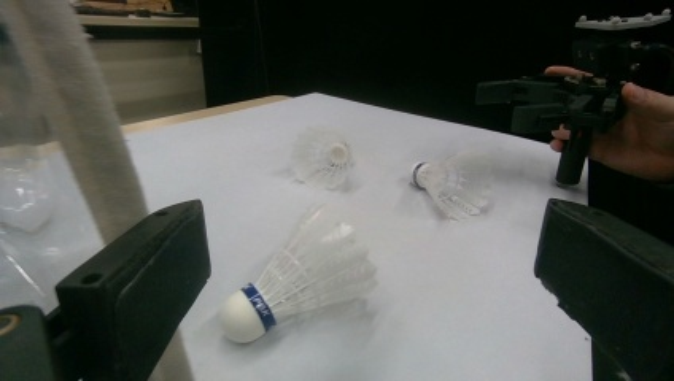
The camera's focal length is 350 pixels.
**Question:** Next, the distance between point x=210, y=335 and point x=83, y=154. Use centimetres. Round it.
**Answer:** It's about 14 cm.

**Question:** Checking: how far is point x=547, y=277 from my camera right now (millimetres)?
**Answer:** Depth: 84 mm.

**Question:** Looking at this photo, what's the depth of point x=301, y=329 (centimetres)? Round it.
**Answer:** Its depth is about 19 cm.

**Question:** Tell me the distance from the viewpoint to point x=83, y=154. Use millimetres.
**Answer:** Depth: 72 mm.

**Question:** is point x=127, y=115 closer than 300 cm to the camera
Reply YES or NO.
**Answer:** YES.

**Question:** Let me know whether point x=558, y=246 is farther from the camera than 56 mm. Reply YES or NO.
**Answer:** YES.

